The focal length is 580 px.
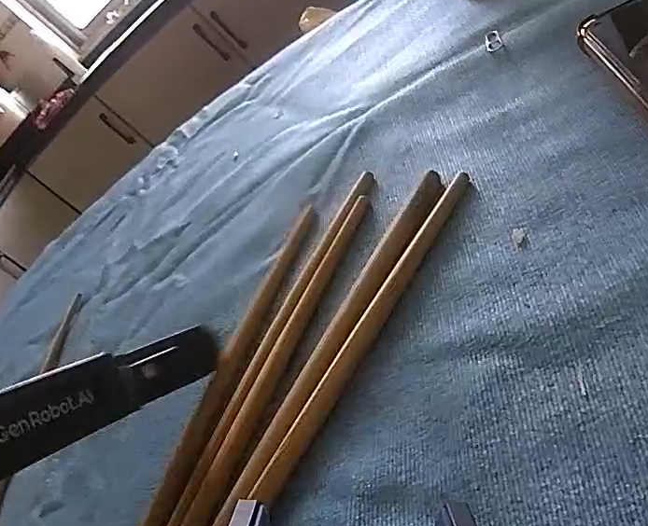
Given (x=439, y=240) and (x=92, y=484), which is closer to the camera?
(x=439, y=240)

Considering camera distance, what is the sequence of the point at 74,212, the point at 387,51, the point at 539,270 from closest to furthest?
the point at 539,270, the point at 387,51, the point at 74,212

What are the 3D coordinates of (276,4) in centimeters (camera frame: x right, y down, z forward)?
(-11.6, -63.1, 128.4)

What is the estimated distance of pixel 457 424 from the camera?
0.139 metres

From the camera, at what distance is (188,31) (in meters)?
1.324

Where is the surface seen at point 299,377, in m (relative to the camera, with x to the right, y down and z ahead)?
(-0.008, 0.037, 0.183)

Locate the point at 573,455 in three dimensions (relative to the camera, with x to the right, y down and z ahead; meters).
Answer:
(0.056, 0.041, 0.114)

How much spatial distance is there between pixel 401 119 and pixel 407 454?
165 millimetres

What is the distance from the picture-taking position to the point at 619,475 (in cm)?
10.4

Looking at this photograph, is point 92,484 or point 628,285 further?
point 92,484

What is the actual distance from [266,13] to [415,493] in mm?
1356

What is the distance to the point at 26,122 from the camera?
1.554 metres

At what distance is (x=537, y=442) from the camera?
122 millimetres

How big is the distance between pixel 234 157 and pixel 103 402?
256 millimetres

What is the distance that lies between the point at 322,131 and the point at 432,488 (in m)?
0.211

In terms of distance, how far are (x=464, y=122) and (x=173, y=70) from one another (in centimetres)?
132.0

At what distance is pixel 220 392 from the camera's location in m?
0.204

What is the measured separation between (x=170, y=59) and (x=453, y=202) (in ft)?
4.437

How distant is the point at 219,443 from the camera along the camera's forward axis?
0.188 metres

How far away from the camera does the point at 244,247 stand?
27.4 centimetres

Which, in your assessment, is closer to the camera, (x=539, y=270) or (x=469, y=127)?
(x=539, y=270)

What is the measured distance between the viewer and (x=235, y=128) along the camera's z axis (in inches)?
15.96

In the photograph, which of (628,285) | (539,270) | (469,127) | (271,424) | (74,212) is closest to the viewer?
(628,285)
